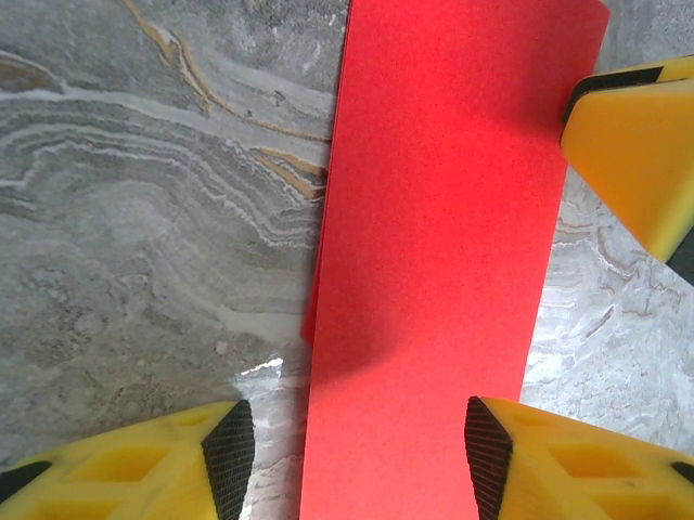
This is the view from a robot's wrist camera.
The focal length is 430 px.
In this image, the depth of the spot at (629, 306) is roughly 21.1 cm.
Of the spot at (333, 299) and the spot at (448, 433), the one sitting further away is the spot at (448, 433).
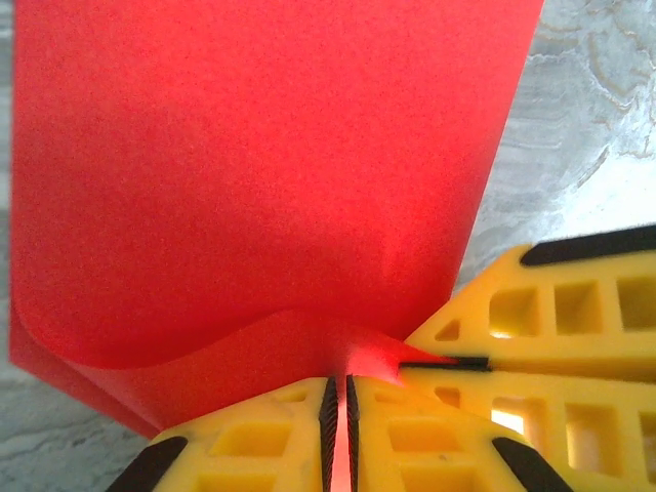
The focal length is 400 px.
In this image, the depth of the spot at (559, 434) is roughly 6.8 cm.
